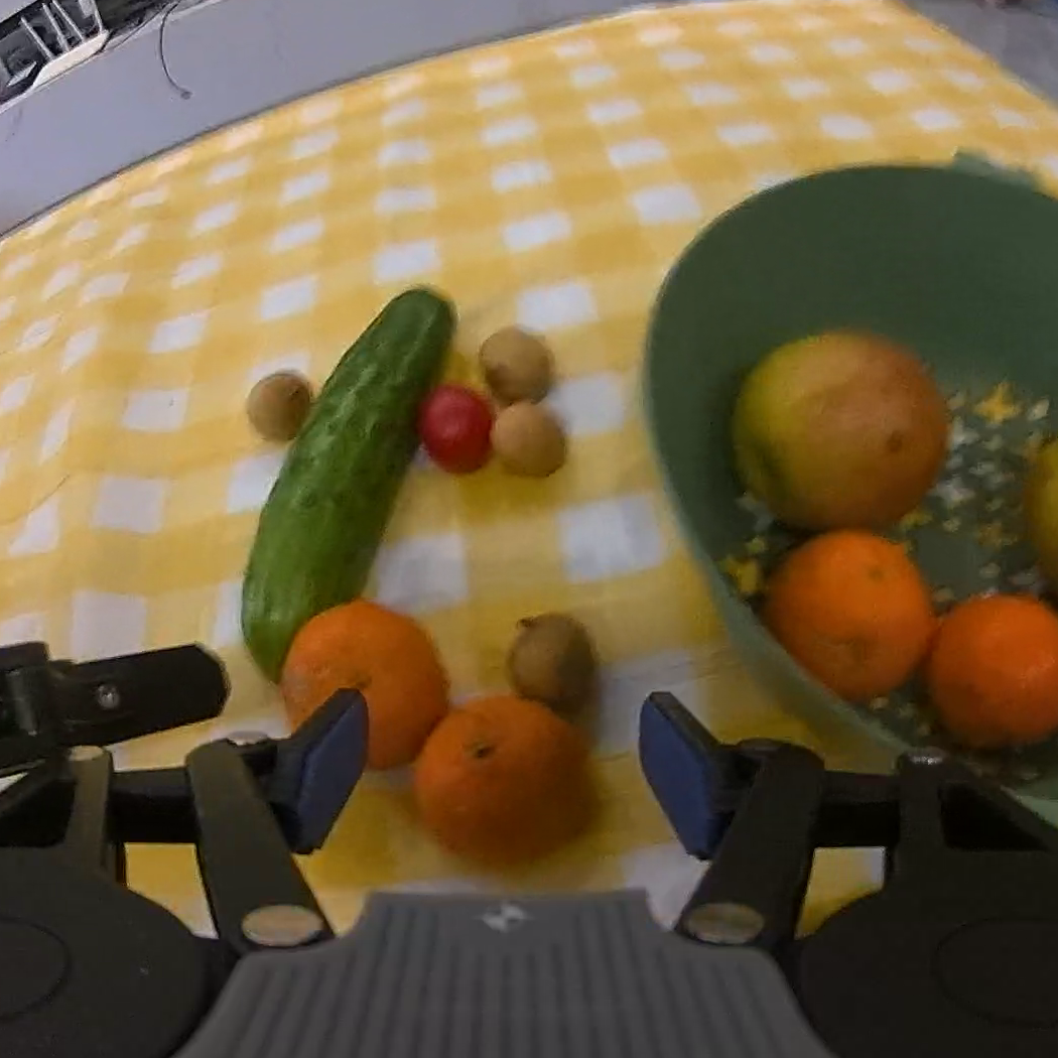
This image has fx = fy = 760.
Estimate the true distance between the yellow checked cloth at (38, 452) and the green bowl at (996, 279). Straight line: 41.4cm.
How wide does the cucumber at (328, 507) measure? Looks like 3.7cm.
